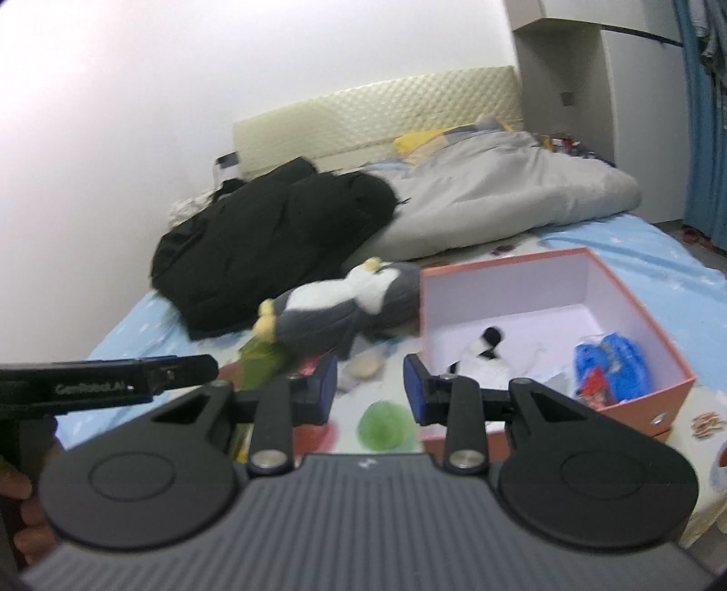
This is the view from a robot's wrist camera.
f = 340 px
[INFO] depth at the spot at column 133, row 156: 1.48 m
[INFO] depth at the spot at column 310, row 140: 1.91 m
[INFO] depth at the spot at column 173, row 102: 1.84 m
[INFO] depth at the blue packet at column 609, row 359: 0.35 m
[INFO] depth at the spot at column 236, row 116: 1.91 m
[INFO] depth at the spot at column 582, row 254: 0.50 m
